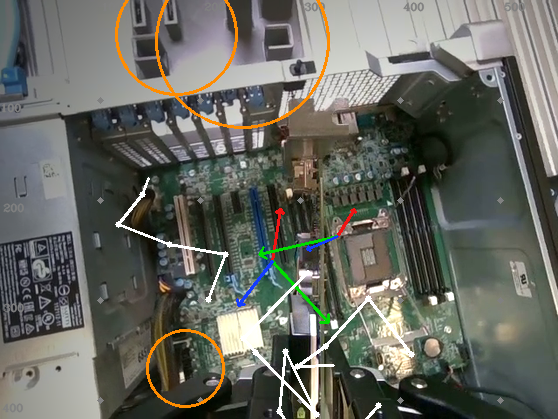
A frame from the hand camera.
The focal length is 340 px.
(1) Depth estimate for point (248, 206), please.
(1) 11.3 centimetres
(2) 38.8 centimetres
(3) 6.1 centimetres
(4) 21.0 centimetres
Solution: 2
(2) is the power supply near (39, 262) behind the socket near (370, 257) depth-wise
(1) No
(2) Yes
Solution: 1
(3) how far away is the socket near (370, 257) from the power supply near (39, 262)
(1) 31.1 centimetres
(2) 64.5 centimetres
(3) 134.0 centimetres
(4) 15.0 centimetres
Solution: 1
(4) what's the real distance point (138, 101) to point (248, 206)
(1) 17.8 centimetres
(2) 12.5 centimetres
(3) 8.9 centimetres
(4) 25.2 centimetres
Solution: 1
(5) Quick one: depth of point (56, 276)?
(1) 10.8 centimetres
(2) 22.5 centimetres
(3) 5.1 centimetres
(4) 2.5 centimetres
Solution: 2
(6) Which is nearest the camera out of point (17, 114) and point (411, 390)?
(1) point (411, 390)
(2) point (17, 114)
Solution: 1
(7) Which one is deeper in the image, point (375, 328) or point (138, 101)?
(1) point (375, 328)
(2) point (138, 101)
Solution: 1
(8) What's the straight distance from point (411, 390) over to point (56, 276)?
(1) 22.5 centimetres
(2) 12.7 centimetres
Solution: 1
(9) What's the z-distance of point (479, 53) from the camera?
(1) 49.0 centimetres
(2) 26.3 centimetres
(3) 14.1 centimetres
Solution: 2
